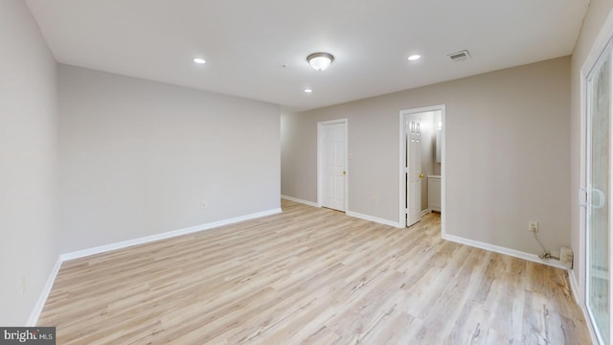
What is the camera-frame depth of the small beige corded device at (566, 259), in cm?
263.9
